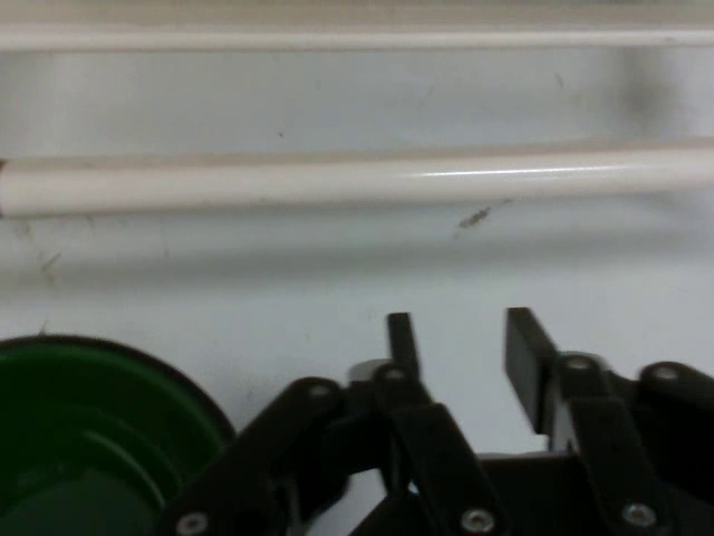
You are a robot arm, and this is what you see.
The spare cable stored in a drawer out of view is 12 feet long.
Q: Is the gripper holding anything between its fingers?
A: No, it's empty.
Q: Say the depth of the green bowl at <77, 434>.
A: 23.0 cm.
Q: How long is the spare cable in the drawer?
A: 12 feet
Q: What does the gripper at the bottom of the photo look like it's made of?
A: It looks like black metal or hard plastic parts held together with metal screws.
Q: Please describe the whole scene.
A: A black two-fingered gripper reaches in from the bottom, open over a pale, slightly marked surface. A round green container with a dark rim sits in the lower left corner. Two cream-coloured bars run across the upper part of the view.
